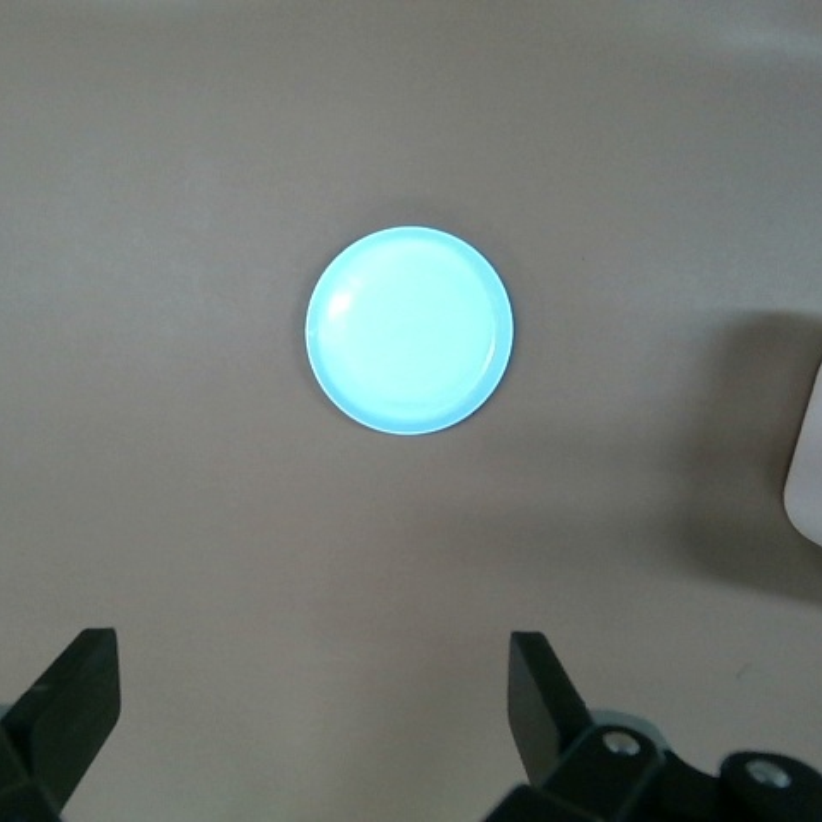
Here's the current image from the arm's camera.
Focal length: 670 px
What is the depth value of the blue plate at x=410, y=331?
Roughly 0.61 m from the viewpoint.

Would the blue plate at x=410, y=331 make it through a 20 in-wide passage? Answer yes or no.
yes

